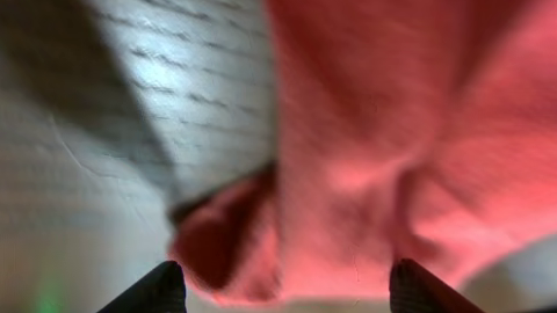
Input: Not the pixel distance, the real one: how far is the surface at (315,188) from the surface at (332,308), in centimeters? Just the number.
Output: 14.1
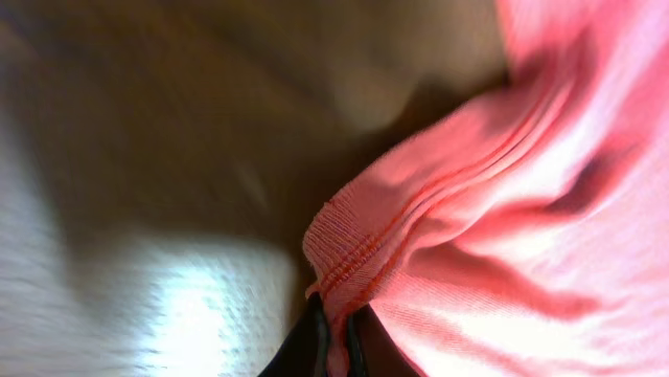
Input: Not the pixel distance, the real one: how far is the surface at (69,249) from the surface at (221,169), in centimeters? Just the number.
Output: 4.0
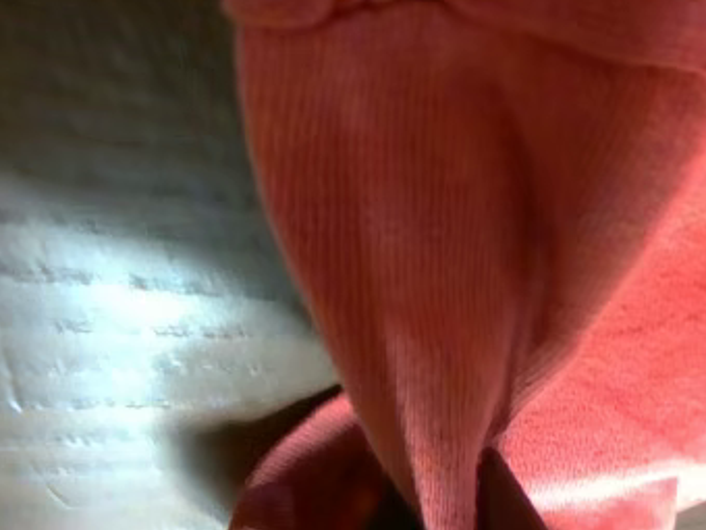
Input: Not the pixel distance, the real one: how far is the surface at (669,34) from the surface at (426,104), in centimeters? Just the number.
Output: 2.5
